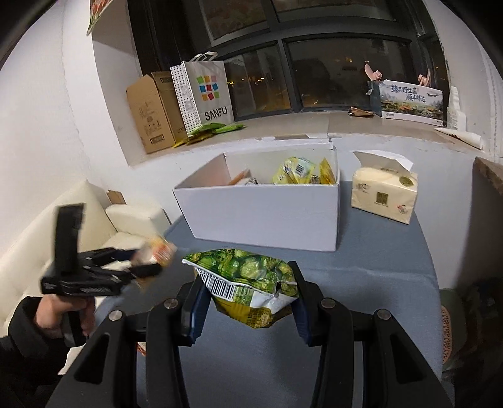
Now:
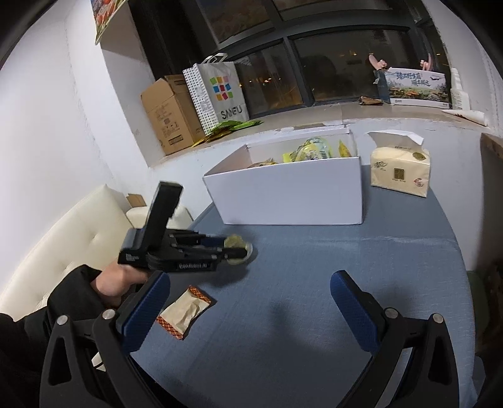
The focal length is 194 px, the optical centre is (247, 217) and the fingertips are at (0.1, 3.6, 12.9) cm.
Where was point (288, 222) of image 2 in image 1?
[259, 242]
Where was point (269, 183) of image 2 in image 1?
[242, 203]
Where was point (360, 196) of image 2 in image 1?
[335, 224]
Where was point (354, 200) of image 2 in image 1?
[328, 228]
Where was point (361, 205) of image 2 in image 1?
[336, 233]
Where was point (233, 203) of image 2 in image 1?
[204, 219]
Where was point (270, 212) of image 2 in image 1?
[240, 232]
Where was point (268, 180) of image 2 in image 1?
[241, 200]
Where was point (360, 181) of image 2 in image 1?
[337, 208]
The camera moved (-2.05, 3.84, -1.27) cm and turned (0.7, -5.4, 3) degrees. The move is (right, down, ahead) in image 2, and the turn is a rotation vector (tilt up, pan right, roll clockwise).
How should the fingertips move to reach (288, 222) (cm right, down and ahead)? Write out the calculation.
Match in image 1: (259, 242)
Lens distortion: small
Without the rotation = (259, 242) rotated by (-0.7, 5.4, -3) degrees = (279, 244)
Parallax in y = 244 - 222 = 22 px
Pixels from centre = 244 - 217 = 27 px
Depth = (focal length * move down - pixels from centre * move ahead) / parallax = (194 * 3.84 - 27 * (-1.27)) / 22 = (744.96 - (-34.29)) / 22 = 779.25 / 22 = 35.4 cm
Right of the camera = (x - centre x) * depth / focal length = (288 - 247) * 35.4 / 194 = 7.5 cm
Down from the camera = (y - centre y) * depth / focal length = (222 - 217) * 35.4 / 194 = 0.9 cm
From the fingertips = (right, down, depth) - fingertips = (7.5, 0.9, 35.4) - (0.1, 3.6, 12.9) = (7.4, -2.7, 22.5) cm
Would closing now pinch that exact spot? no
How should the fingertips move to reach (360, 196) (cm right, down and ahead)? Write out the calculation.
Match in image 1: (335, 224)
Lens distortion: too large to triangulate
Estimated depth ~ 25.6 cm
Right of the camera ~ 17.0 cm
Down from the camera ~ -3.1 cm
From the fingertips = (right, down, depth) - fingertips = (17.0, -3.1, 25.6) - (0.1, 3.6, 12.9) = (16.9, -6.7, 12.7) cm
Would closing now pinch that exact spot? no
